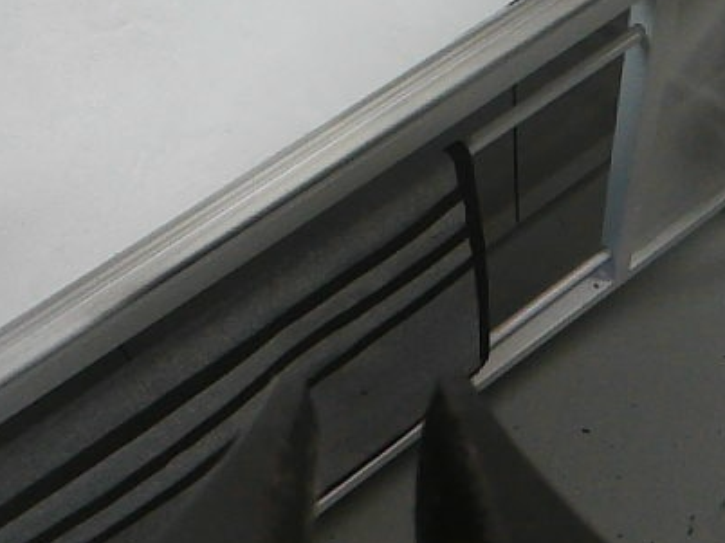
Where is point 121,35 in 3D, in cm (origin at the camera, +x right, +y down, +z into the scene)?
(-9.0, -8.8, 32.6)

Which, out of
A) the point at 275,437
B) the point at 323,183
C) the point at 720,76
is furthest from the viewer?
the point at 720,76

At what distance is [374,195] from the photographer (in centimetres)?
47.4

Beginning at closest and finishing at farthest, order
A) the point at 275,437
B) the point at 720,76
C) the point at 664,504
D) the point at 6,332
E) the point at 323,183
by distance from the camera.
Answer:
the point at 275,437 → the point at 6,332 → the point at 323,183 → the point at 720,76 → the point at 664,504

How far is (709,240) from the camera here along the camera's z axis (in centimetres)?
124.4

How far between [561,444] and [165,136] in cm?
89.2

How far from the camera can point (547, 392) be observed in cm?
116.9

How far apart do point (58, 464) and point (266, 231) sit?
17.3cm

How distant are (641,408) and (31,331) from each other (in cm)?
93.9

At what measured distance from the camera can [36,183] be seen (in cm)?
33.1

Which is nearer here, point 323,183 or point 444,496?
point 444,496

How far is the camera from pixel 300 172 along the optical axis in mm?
369

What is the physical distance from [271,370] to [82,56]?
0.799 ft

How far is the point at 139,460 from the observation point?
1.639 feet

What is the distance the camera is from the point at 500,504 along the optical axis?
0.09 metres

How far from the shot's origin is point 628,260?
2.513 ft

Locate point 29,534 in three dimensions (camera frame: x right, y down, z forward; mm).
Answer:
(-174, 137, 487)

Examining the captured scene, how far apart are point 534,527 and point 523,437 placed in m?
0.01

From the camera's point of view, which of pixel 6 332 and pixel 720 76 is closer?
pixel 6 332

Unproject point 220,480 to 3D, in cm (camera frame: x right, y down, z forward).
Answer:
(-1.3, 2.0, 8.7)

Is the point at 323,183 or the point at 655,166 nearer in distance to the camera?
the point at 323,183

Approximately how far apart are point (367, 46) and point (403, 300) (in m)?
0.22

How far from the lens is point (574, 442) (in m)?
1.13
